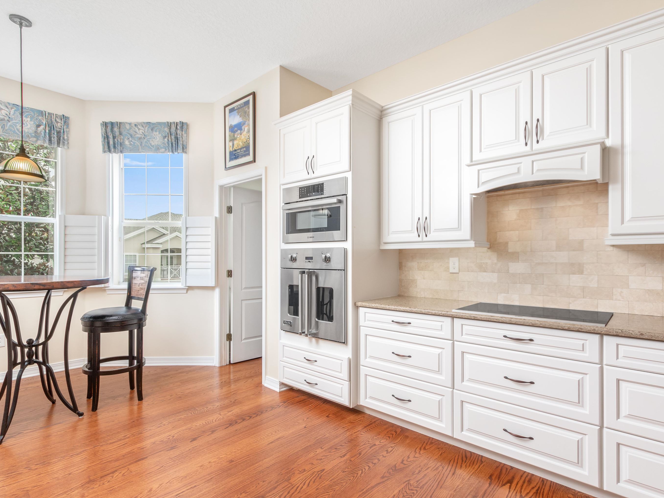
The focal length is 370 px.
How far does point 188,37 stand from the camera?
9.91 feet

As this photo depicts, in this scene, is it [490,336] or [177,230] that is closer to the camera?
[490,336]

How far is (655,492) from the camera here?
157 centimetres

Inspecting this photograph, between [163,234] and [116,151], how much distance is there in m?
1.03

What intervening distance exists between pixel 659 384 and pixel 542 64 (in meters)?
1.78

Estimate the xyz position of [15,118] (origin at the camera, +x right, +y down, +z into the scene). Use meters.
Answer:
(-3.09, -1.27, 3.76)

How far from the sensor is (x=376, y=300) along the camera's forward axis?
2.86 metres

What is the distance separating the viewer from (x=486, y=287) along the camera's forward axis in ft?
8.73

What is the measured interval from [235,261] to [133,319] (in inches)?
53.5

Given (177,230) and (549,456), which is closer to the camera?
(549,456)

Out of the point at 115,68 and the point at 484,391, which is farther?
the point at 115,68

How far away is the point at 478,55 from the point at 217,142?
2825mm

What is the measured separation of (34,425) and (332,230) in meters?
2.52

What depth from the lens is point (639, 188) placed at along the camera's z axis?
1.82 m

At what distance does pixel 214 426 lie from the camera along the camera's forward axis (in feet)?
8.70

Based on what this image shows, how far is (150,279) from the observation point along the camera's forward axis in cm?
333

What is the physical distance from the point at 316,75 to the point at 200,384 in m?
3.17

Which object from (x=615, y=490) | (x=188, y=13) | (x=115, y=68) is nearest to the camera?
(x=615, y=490)

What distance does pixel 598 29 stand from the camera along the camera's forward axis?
2.13m

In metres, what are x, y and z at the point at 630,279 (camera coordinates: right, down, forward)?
(1.73, 0.18, 2.07)

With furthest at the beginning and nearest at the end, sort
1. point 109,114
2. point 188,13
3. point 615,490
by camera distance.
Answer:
point 109,114, point 188,13, point 615,490

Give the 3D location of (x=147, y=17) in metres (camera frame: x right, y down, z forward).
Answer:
(-1.35, -1.70, 2.78)

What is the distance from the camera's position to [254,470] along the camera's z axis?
209cm
